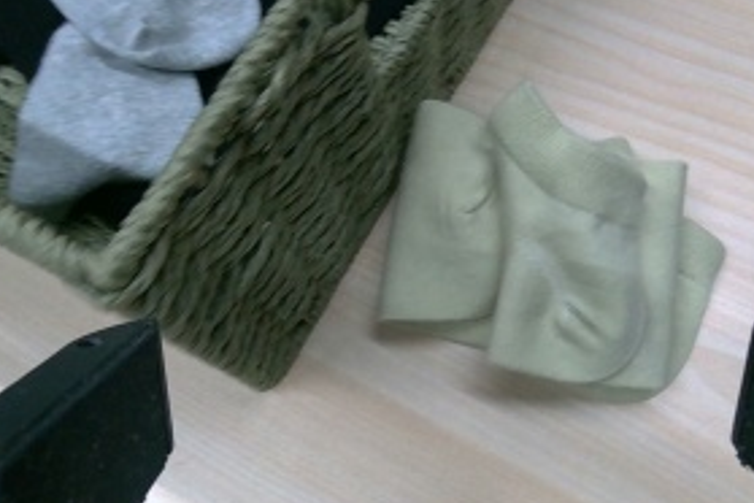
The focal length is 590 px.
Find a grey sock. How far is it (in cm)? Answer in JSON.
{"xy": [106, 114], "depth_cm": 22.9}
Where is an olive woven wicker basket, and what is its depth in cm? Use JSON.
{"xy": [222, 260], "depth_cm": 14.5}
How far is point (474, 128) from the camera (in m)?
0.206
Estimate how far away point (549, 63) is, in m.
0.246
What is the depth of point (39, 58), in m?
0.253
